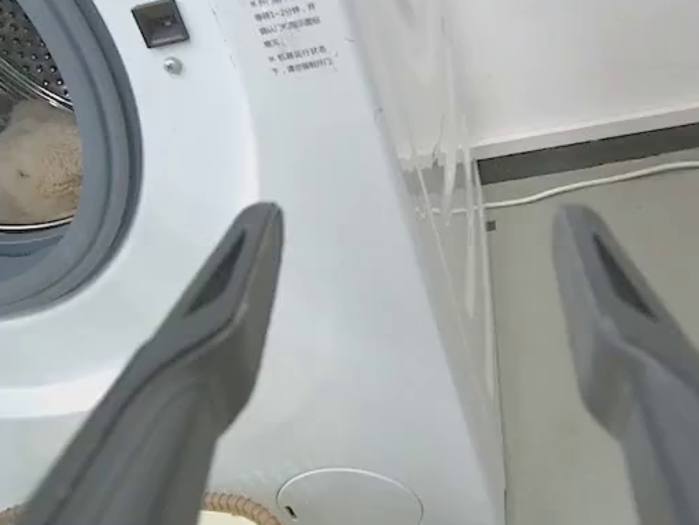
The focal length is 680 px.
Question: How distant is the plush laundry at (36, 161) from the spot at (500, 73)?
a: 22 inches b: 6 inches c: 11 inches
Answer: a

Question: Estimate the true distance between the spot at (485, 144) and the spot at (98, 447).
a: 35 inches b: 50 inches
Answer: a

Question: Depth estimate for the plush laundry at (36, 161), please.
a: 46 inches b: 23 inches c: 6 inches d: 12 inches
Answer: b

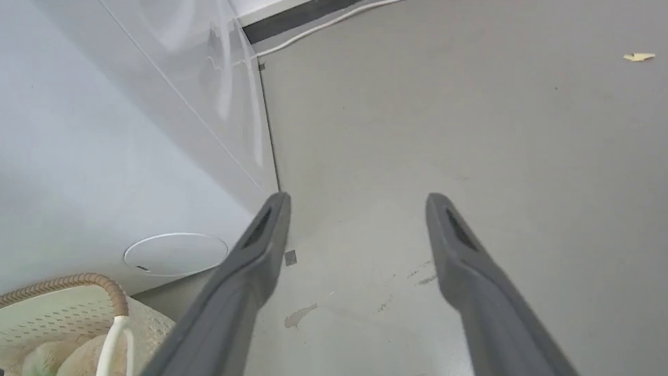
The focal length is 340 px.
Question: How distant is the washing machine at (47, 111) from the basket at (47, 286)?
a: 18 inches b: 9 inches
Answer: b

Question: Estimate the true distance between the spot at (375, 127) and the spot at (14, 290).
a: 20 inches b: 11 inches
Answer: a

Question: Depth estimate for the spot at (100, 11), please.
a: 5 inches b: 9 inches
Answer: b

